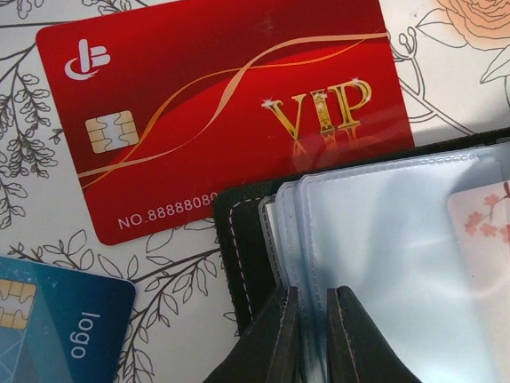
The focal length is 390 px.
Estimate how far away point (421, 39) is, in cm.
10.7
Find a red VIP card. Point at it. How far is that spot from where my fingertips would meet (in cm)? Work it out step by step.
Where the fingertips would meet: pixel (313, 307), depth ≈ 9.5 cm
Red VIP card: pixel (225, 90), depth ≈ 9.7 cm
Forward = object depth - fingertip depth = 9.7 - 9.5 = 0.2 cm
Right of the fingertips ≈ -2.2 cm
Down from the fingertips ≈ -5.4 cm
Total distance = sqrt(forward^2 + right^2 + down^2) = sqrt(0.2^2 + (-2.2)^2 + (-5.4)^2) = 5.8 cm
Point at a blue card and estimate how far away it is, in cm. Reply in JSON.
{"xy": [28, 318], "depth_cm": 9.0}
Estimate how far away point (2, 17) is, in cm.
8.8
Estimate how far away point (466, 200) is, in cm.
9.9
